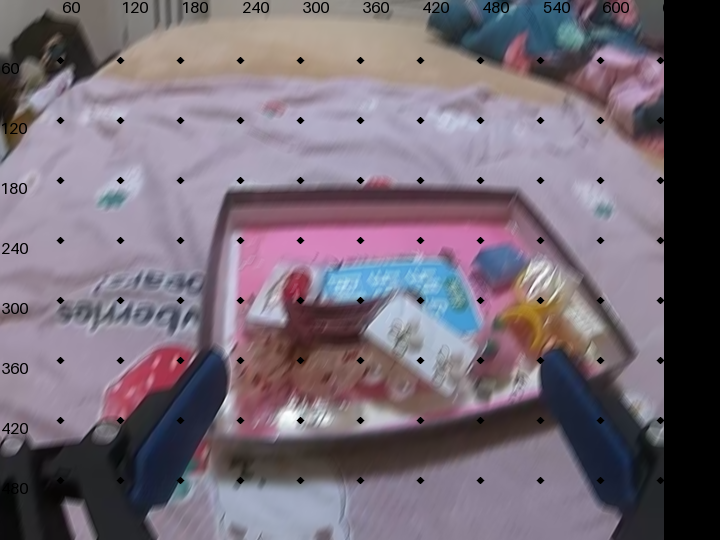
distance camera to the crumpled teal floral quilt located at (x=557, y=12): 85.1 cm.
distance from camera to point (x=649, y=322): 27.7 cm.
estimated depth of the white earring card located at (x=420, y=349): 22.0 cm.
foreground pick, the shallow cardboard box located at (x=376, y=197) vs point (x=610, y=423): Point (x=610, y=423).
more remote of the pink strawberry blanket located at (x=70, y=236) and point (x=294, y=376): The pink strawberry blanket located at (x=70, y=236).
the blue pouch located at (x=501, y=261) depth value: 30.2 cm.
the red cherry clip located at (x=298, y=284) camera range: 26.2 cm.
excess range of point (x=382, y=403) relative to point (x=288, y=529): 6.1 cm.
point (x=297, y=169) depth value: 41.8 cm.
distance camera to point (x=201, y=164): 41.2 cm.
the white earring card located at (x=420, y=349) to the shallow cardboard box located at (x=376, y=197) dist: 18.1 cm.
